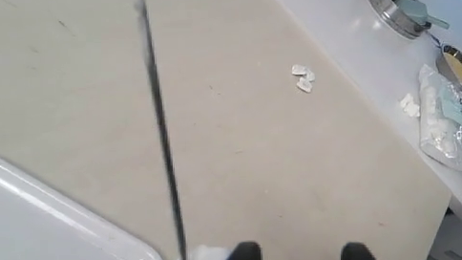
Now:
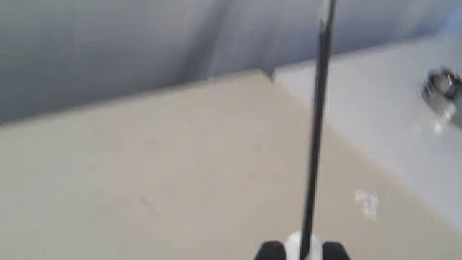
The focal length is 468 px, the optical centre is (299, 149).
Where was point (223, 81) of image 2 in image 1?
out of view
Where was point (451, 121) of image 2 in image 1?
[388, 21]
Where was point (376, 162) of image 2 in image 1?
[316, 43]
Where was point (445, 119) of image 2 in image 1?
[383, 19]
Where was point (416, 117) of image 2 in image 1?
[358, 9]
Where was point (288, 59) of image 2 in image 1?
out of view
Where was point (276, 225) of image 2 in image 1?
[212, 79]
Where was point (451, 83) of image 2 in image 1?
out of view
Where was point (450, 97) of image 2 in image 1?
out of view
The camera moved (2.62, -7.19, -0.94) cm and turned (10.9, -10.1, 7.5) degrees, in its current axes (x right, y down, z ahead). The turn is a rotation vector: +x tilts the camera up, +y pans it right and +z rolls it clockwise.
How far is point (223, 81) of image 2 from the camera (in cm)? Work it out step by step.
In image 1: out of view, so can't triangulate
Depth ~ 94.1 cm
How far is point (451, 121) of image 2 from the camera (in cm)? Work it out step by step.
In image 1: (388, 21)
Lens distortion: small
Without the rotation = (388, 21) rotated by (-10.9, 10.1, -7.5) degrees = (460, 93)
Disparity in y = 93 - 121 = -28 px
Pixels from centre = 93 - 149 = -56 px
Depth = (focal length * move down - pixels from centre * move ahead) / disparity = (468 * (-7.19) - (-56) * (-0.94)) / (-28) = (-3364.92 - 52.64) / (-28) = -3417.56 / (-28) = 122.1 cm
